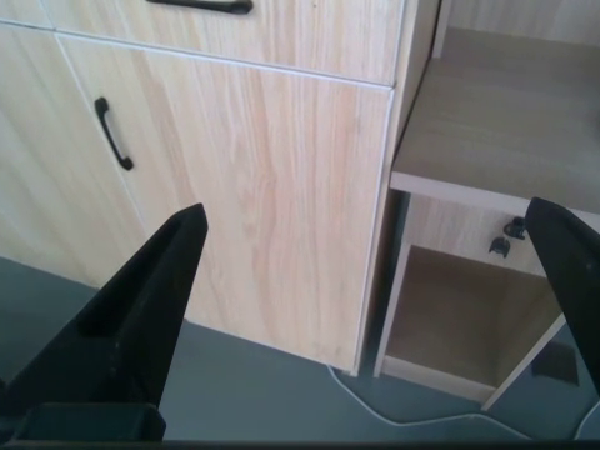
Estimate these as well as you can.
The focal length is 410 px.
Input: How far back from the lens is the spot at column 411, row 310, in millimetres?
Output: Around 989 mm.
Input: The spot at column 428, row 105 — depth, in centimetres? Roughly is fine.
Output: 59 cm from the camera.
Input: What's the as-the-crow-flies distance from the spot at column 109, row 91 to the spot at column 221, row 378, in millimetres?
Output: Looks like 724 mm.
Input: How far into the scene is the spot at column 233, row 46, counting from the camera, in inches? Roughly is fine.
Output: About 18 in from the camera.
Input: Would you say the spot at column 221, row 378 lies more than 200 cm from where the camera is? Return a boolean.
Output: False
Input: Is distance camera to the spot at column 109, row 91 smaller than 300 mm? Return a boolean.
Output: False
